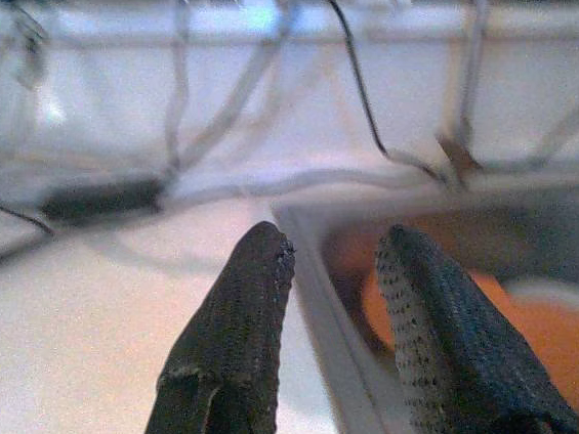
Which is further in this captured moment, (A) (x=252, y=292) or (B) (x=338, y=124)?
(B) (x=338, y=124)

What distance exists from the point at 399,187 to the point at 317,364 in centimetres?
36.5

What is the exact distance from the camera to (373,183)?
1.905 ft

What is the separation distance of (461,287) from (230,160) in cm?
50.9

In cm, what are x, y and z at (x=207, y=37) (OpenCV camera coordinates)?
(-9.7, -21.4, 49.2)

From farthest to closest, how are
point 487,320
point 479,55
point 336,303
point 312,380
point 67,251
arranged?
1. point 479,55
2. point 67,251
3. point 336,303
4. point 312,380
5. point 487,320

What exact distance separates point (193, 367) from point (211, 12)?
1.631 feet

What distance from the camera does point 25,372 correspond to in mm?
274

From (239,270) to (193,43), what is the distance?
0.480m

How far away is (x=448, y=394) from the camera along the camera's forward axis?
0.201 feet

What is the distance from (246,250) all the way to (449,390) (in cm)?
4.8

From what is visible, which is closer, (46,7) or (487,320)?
(487,320)

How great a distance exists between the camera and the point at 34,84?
0.489m

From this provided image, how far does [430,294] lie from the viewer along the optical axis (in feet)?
0.234

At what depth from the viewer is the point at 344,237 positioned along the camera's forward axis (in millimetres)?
487

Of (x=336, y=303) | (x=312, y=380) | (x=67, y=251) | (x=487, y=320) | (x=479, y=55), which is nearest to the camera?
(x=487, y=320)

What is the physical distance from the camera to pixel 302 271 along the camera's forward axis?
1.262 ft

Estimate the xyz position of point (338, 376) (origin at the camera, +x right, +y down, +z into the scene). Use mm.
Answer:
(31, 99, 255)

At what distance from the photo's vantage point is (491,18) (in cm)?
52.0

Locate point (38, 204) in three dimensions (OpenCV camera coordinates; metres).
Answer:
(-0.305, -0.015, 0.506)

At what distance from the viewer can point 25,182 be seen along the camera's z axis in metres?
0.524

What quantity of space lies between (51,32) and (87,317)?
13.21 inches

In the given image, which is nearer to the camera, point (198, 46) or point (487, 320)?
point (487, 320)
